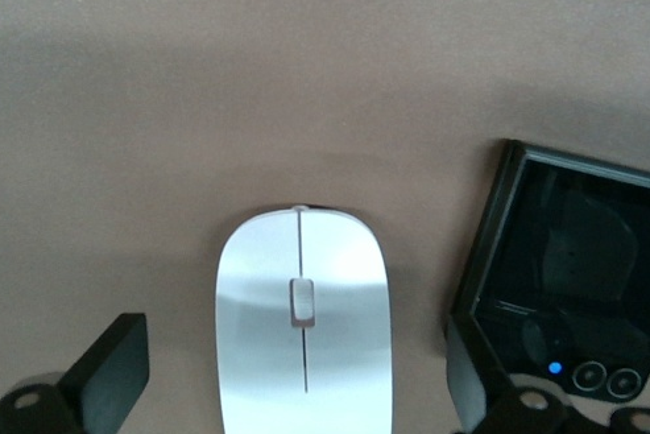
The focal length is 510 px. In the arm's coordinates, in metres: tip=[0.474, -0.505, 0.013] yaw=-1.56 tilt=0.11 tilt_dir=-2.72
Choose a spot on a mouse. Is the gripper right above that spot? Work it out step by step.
Mouse: pixel (303, 294)
Where the gripper would land: (297, 345)
Gap right in the image ≈ 0.003 m
Gap up in the image ≈ 0.018 m
Image right, in the arm's axes = (cos(yaw), sin(yaw)) = (cos(-1.56), sin(-1.56)) = (0.011, -1.000)
Image up, in the arm's axes = (-sin(yaw), cos(yaw)) = (1.000, 0.011)
Move = gap right × image right + gap up × image up = 0.003 × (0.011, -1.000) + 0.018 × (1.000, 0.011) = (0.018, -0.003) m
Target = tip + move = (0.474, -0.505) + (0.018, -0.003) = (0.492, -0.508) m
Distance to move = √(0.018² + (-0.003)²) = 0.018 m
Lined up (within 0.02 m)? 0.018 < 0.02, so yes
